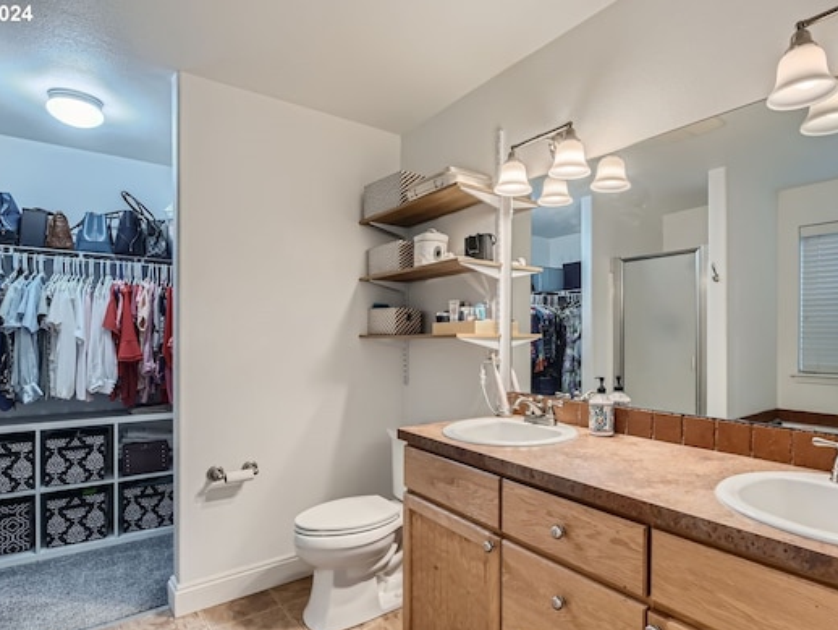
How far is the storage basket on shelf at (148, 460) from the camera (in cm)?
294.5
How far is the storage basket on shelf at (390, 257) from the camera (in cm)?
259.8
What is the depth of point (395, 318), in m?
2.641
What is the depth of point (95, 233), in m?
3.012
